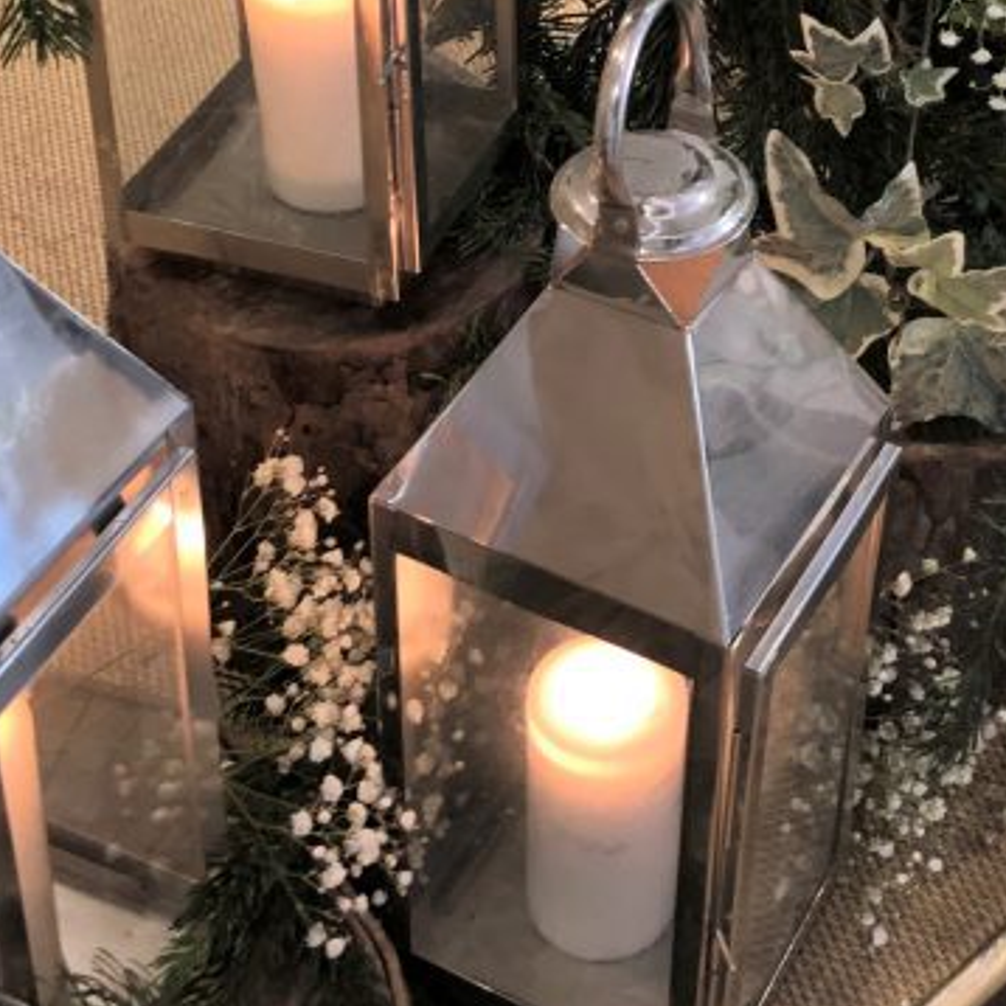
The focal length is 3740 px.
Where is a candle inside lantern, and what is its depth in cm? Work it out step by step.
Location: (602, 799)
Opposite edges: (602, 642), (602, 959)
Size in the image = 959 − 642 = 317 px
Actual size ≈ 12.1 cm
Distance = focal length × actual size / size in the image = 3740 × 12.1 / 317 = 142.8 cm
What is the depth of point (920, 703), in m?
1.600
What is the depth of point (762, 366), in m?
1.354
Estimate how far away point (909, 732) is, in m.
1.602
